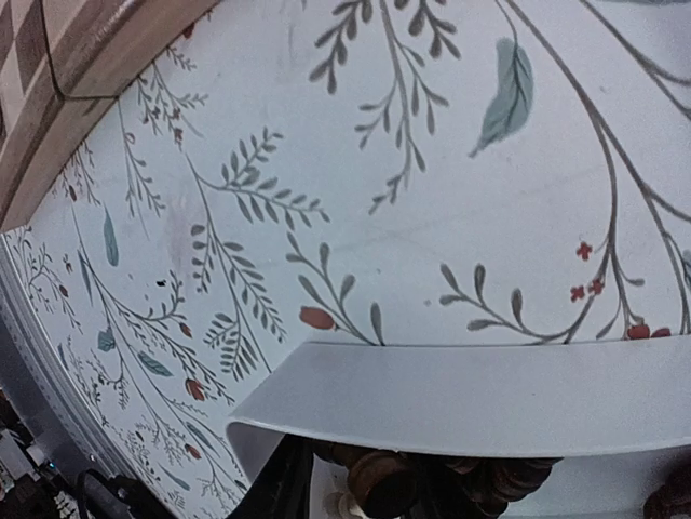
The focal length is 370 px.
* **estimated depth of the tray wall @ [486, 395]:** 2.9 inches
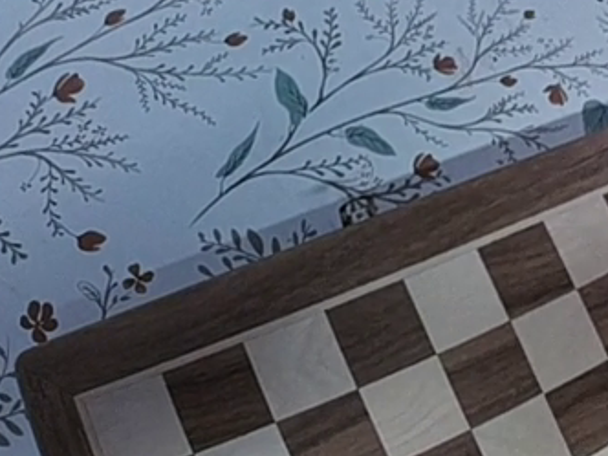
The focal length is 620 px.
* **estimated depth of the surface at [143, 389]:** 8.2 inches
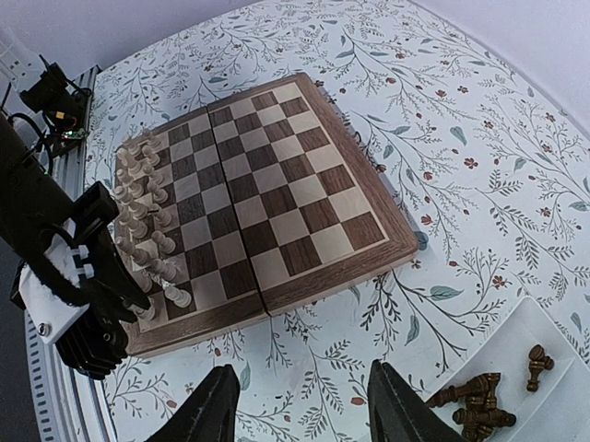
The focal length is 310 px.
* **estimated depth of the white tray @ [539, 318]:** 8.3 inches
